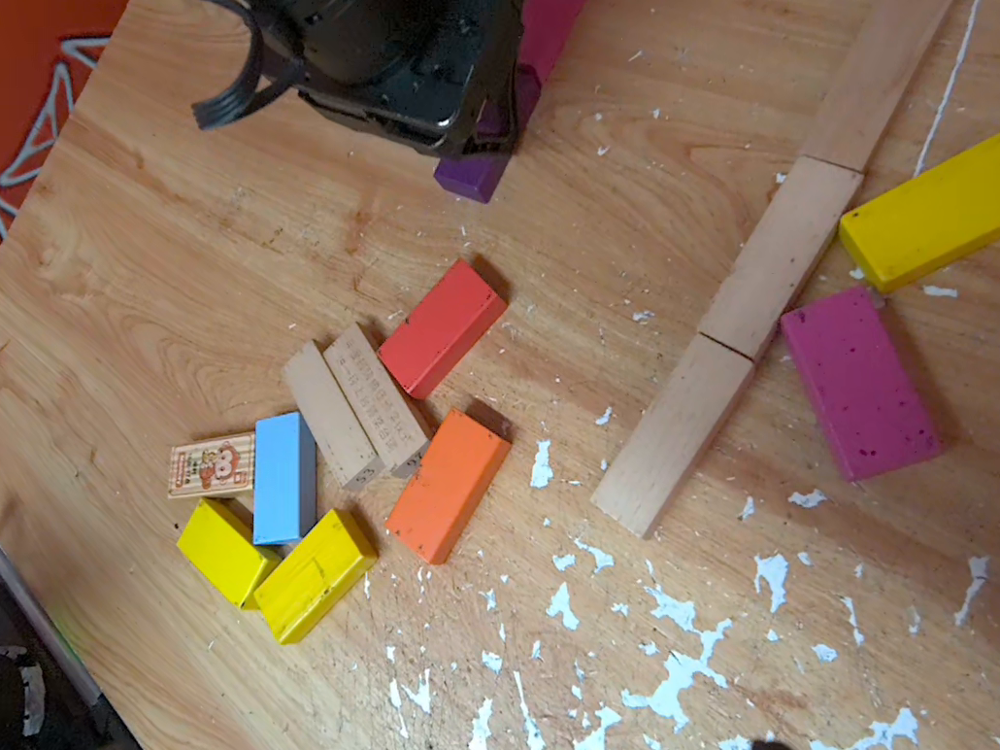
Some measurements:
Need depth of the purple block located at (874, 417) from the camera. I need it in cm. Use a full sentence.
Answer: The range from the camera to the purple block located at (874, 417) is 22.4 cm.
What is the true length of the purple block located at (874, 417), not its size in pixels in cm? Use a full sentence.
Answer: The span of the purple block located at (874, 417) along its longest direction is 6.0 cm.
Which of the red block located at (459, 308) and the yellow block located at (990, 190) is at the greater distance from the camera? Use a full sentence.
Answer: Measured from the camera, the farther of the red block located at (459, 308) and the yellow block located at (990, 190) is the red block.
